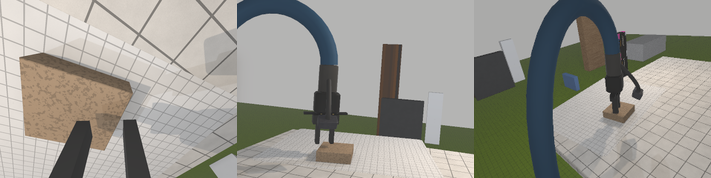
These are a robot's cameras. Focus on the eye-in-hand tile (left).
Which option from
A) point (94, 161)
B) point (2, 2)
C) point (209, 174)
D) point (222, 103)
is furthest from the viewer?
point (209, 174)

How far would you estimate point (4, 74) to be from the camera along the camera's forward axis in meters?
0.11

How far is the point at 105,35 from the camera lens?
0.324 feet

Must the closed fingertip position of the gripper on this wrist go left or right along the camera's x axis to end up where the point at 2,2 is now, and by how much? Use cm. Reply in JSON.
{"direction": "left", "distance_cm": 9.0}

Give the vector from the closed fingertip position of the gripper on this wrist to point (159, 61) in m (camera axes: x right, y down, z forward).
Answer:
(0.058, -0.069, 0.016)

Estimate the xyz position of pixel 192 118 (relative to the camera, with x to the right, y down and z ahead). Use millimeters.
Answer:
(116, 47, 155)

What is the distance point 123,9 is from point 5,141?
265 millimetres

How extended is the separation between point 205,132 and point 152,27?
0.19 meters

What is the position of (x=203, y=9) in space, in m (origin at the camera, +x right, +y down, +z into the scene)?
(0.079, -0.074, 0.092)

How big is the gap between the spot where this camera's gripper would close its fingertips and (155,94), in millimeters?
77

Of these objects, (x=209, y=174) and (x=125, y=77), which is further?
(x=209, y=174)

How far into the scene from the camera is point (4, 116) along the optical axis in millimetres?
142

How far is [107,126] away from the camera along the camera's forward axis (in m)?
0.12

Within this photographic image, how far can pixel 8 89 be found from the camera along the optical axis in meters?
0.12

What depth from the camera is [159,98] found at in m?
0.14

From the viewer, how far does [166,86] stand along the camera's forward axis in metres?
0.13

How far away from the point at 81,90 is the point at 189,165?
289 mm

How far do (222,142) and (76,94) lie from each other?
27.1cm

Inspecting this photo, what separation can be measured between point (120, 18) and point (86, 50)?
1.79 inches

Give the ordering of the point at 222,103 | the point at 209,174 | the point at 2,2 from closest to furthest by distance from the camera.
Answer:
the point at 2,2, the point at 222,103, the point at 209,174

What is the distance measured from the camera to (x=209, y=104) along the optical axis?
0.14 meters

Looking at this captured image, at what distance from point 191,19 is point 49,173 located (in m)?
0.36

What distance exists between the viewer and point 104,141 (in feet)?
0.42

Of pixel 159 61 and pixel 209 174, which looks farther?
pixel 209 174

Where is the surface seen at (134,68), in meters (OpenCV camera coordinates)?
(0.019, -0.024, 0.115)

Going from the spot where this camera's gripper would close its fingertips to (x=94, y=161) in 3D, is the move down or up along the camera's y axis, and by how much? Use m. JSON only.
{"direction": "down", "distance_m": 0.111}
